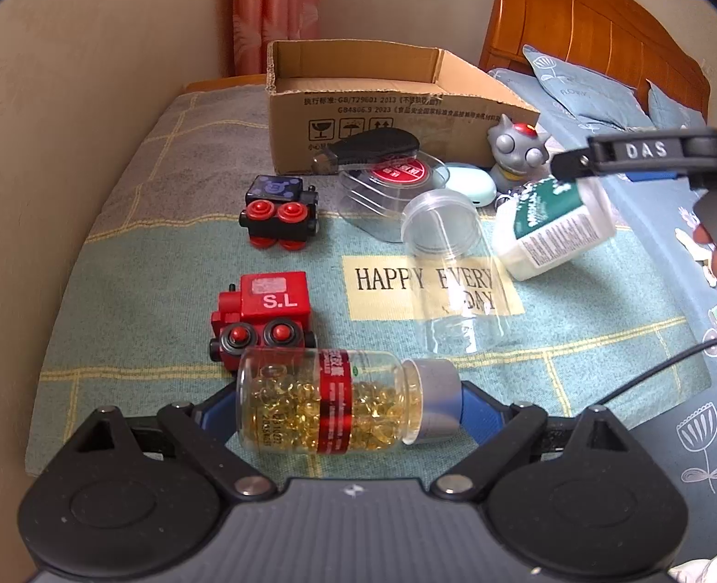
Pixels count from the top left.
Q: The point at (618, 438) is how far from the camera, in m? Roughly is fine.
A: 0.07 meters.
Q: The point at (122, 181) is how far from the camera, in m? Roughly is fine.
A: 0.27 meters.
Q: The point at (531, 319) is how far from the camera, in m? Roughly is fine.
A: 0.22 meters.
